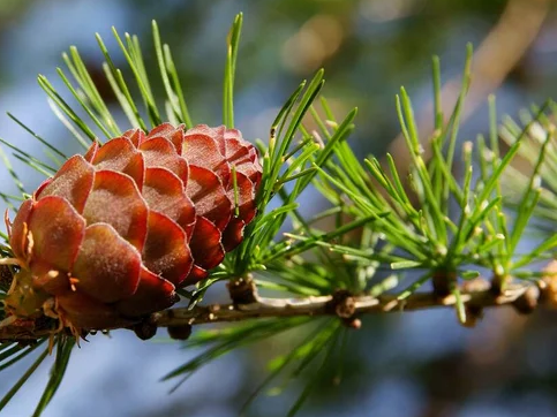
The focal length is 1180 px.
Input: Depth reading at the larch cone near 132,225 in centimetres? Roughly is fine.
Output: approx. 12 cm
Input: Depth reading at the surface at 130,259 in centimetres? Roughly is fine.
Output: approx. 12 cm
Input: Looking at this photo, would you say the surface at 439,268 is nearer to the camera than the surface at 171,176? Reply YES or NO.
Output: NO
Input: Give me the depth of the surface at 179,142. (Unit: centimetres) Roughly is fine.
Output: approx. 13 cm
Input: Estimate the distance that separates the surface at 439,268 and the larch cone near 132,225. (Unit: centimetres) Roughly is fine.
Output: approx. 5 cm
